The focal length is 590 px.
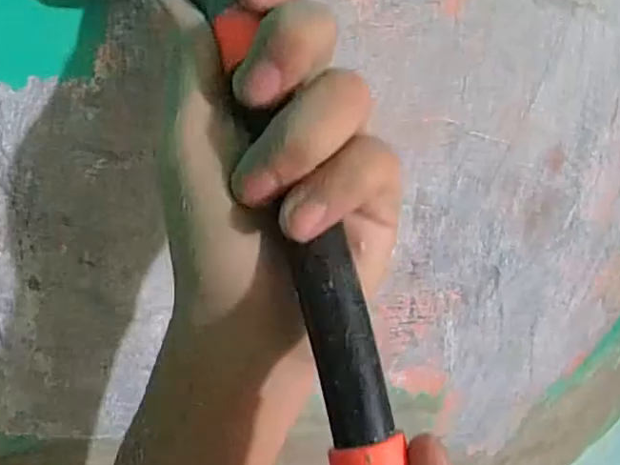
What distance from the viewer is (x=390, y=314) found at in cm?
40.0

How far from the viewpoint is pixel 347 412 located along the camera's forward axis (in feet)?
0.533

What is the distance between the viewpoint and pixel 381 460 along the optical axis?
0.153m

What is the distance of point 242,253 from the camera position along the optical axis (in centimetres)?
17.4

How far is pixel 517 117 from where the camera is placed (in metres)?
0.374

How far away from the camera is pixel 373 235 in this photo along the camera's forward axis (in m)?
0.193

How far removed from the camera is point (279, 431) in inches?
8.27

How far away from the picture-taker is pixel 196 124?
17.3 cm

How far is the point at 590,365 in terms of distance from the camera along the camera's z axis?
69.6 centimetres
